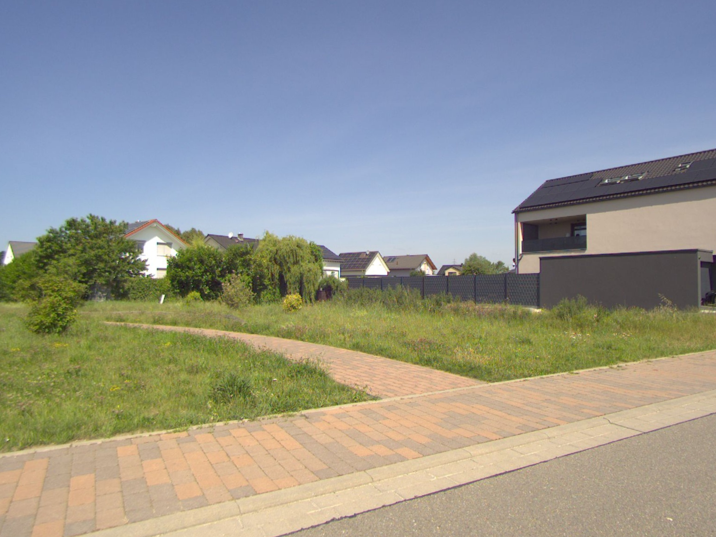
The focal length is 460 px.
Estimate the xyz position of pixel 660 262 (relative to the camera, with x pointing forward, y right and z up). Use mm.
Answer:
(24877, 16005, 294)

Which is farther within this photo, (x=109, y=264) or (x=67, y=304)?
(x=109, y=264)

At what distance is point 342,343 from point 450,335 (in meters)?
2.57

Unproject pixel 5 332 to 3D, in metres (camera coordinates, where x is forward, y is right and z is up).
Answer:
(10.72, -8.53, -1.48)

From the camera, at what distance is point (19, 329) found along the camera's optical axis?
1059 centimetres

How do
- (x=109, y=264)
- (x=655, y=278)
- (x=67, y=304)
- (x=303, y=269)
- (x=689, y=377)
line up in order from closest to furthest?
(x=689, y=377) < (x=67, y=304) < (x=655, y=278) < (x=109, y=264) < (x=303, y=269)

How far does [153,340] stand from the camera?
10.1 m

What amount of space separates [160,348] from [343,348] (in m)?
3.75

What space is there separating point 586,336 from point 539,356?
334 cm

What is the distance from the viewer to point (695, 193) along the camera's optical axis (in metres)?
25.8

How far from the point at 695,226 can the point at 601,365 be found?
77.0 ft

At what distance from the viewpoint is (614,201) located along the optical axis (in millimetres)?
28959

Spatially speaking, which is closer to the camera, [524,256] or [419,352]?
[419,352]

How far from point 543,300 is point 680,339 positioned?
1946cm

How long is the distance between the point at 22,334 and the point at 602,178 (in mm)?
32631

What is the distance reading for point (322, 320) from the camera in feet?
46.4

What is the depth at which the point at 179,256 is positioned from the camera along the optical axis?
3638 centimetres

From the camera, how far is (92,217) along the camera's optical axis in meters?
33.0

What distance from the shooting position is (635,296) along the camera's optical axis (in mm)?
25743

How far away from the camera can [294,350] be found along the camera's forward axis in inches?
357

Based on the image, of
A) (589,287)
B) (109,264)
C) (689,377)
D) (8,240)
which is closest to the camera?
(689,377)

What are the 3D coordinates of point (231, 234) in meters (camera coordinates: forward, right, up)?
(66.74, -18.67, 4.85)

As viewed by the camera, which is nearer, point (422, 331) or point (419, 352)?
point (419, 352)
